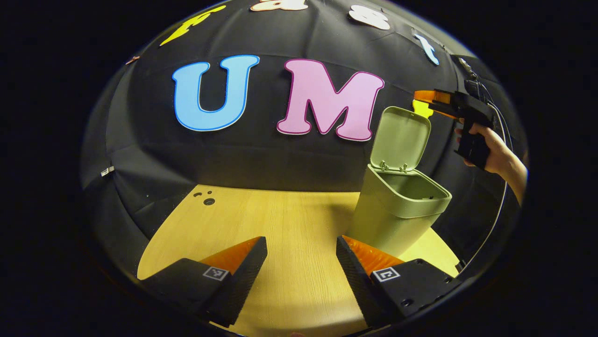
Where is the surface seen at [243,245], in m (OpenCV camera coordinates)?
(-0.053, 0.078, 0.119)

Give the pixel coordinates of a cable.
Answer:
(495,220)

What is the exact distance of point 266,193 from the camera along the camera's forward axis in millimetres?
648

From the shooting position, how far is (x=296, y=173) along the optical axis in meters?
0.600

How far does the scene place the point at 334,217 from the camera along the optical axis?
1.754ft

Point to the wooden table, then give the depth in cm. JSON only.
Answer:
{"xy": [289, 224], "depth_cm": 48.3}

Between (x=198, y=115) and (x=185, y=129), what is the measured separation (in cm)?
9.7

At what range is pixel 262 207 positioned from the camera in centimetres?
55.4

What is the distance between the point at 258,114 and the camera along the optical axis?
0.439 metres

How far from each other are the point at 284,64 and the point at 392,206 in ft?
1.685

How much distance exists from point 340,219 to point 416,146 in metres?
0.398

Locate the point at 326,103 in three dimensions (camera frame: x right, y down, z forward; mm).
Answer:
(87, -261, 442)

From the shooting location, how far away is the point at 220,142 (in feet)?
1.573

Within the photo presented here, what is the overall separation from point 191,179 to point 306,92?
0.639 m

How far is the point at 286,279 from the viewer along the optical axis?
0.282 metres

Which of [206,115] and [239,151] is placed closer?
[206,115]

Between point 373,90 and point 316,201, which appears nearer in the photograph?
point 373,90

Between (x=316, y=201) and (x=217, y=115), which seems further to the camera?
(x=316, y=201)

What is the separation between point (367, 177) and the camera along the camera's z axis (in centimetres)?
35.8

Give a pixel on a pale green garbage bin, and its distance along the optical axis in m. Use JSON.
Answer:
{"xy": [395, 213], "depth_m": 0.235}
